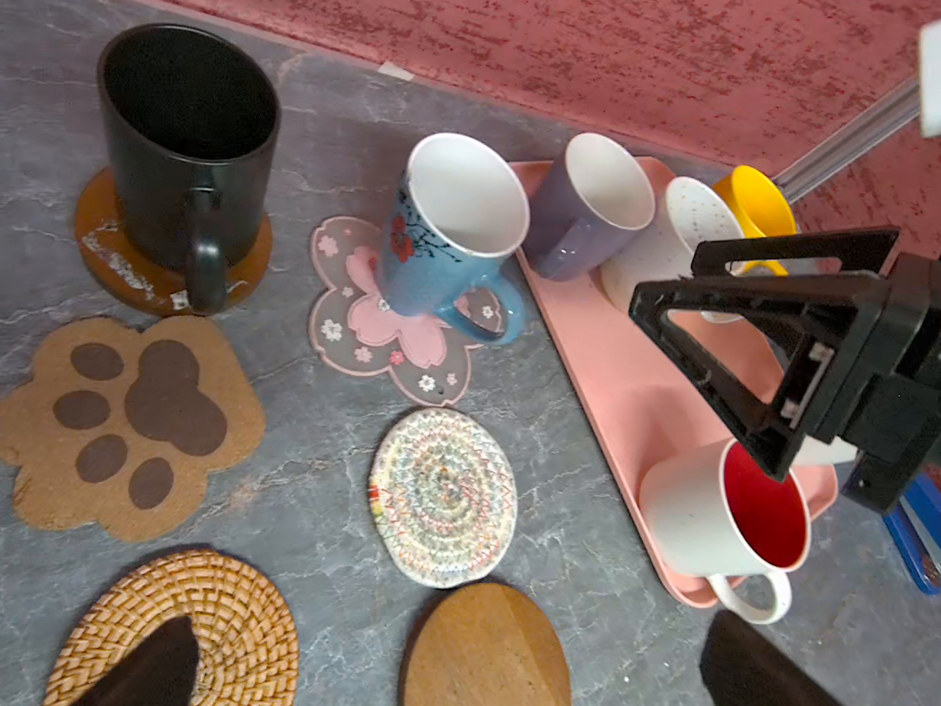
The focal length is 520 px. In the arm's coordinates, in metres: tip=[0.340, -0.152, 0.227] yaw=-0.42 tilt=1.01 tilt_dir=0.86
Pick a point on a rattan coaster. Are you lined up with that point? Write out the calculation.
Rattan coaster: at (246, 657)
Where the gripper would land if it went straight down: (272, 643)
Gap right in the picture ≈ -0.012 m
Gap up in the picture ≈ -0.005 m
Picture right, in the arm's axes = (cos(yaw), sin(yaw)) = (cos(-0.42), sin(-0.42)) = (0.913, -0.408)
Picture up, in the arm's axes = (-sin(yaw), cos(yaw)) = (0.408, 0.913)
Move = gap right × picture right + gap up × picture up = -0.012 × (0.913, -0.408) + (-0.005) × (0.408, 0.913) = (-0.013, 0.000) m
Goal = tip + move = (0.340, -0.152) + (-0.013, 0.000) = (0.327, -0.152) m
Length of the move = √((-0.013)² + 0.000²) = 0.013 m
Lined up (within 0.02 m)? 0.013 < 0.02, so yes
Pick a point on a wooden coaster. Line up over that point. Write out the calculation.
Wooden coaster: at (485, 695)
Where the gripper would land if it went straight down: (272, 643)
Gap right in the picture ≈ 0.120 m
Gap up in the picture ≈ -0.025 m
Picture right, in the arm's axes = (cos(yaw), sin(yaw)) = (cos(-0.42), sin(-0.42)) = (0.913, -0.408)
Picture up, in the arm's axes = (-sin(yaw), cos(yaw)) = (0.408, 0.913)
Move = gap right × picture right + gap up × picture up = 0.120 × (0.913, -0.408) + (-0.025) × (0.408, 0.913) = (0.099, -0.072) m
Goal = tip + move = (0.340, -0.152) + (0.099, -0.072) = (0.439, -0.224) m
Length of the move = √(0.099² + (-0.072)²) = 0.122 m
Lined up before moving (within 0.02 m)? 0.122 ≥ 0.02, so no
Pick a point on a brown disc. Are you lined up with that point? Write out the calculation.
Brown disc: at (102, 252)
Where the gripper would land if it went straight down: (272, 643)
Gap right in the picture ≈ -0.124 m
Gap up in the picture ≈ 0.188 m
Picture right, in the arm's axes = (cos(yaw), sin(yaw)) = (cos(-0.42), sin(-0.42)) = (0.913, -0.408)
Picture up, in the arm's axes = (-sin(yaw), cos(yaw)) = (0.408, 0.913)
Move = gap right × picture right + gap up × picture up = -0.124 × (0.913, -0.408) + 0.188 × (0.408, 0.913) = (-0.037, 0.222) m
Goal = tip + move = (0.340, -0.152) + (-0.037, 0.222) = (0.303, 0.070) m
Length of the move = √((-0.037)² + 0.222²) = 0.225 m
Lined up (within 0.02 m)? 0.225 ≥ 0.02, so no
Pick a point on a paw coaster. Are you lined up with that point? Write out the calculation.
Paw coaster: at (124, 426)
Where the gripper would land if it went straight down: (272, 643)
Gap right in the picture ≈ -0.091 m
Gap up in the picture ≈ 0.095 m
Picture right, in the arm's axes = (cos(yaw), sin(yaw)) = (cos(-0.42), sin(-0.42)) = (0.913, -0.408)
Picture up, in the arm's axes = (-sin(yaw), cos(yaw)) = (0.408, 0.913)
Move = gap right × picture right + gap up × picture up = -0.091 × (0.913, -0.408) + 0.095 × (0.408, 0.913) = (-0.044, 0.124) m
Goal = tip + move = (0.340, -0.152) + (-0.044, 0.124) = (0.296, -0.028) m
Length of the move = √((-0.044)² + 0.124²) = 0.132 m
Lined up (within 0.02 m)? 0.132 ≥ 0.02, so no
